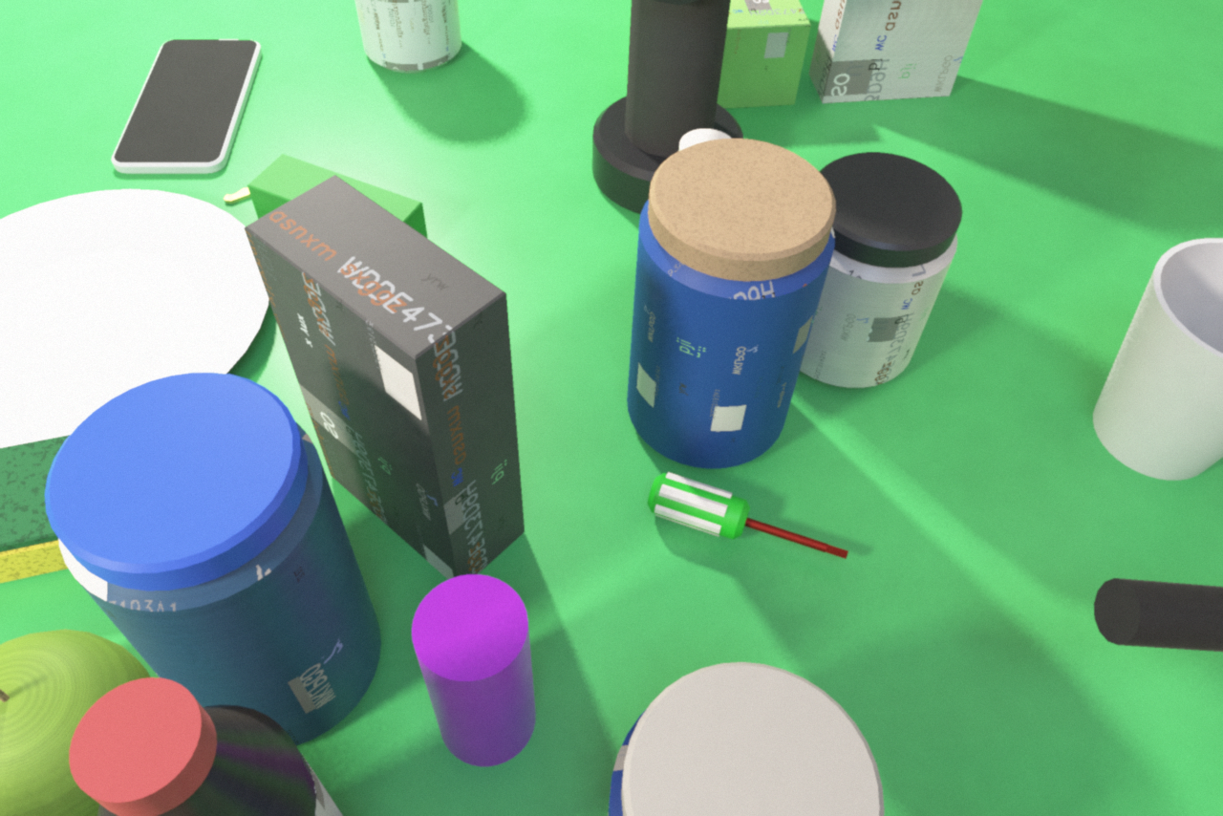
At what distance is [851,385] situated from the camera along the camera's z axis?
1.704ft

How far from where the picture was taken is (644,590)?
449mm

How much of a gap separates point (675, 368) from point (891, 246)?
0.382 ft

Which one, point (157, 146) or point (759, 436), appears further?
point (157, 146)

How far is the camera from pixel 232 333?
522mm

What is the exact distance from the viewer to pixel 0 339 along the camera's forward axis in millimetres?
526

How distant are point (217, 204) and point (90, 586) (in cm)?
36.8

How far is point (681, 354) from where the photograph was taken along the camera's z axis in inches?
16.75

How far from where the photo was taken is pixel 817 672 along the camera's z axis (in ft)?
1.400

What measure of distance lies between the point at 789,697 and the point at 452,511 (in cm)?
15.5

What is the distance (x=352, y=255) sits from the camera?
0.346 meters

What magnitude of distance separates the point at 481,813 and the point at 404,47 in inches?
20.25

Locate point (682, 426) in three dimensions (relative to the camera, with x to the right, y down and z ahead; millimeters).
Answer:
(34, 9, 463)

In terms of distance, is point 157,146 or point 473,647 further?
point 157,146

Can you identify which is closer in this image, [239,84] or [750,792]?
[750,792]

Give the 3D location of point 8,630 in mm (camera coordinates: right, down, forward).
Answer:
(-267, 98, 427)

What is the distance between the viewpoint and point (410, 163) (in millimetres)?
635
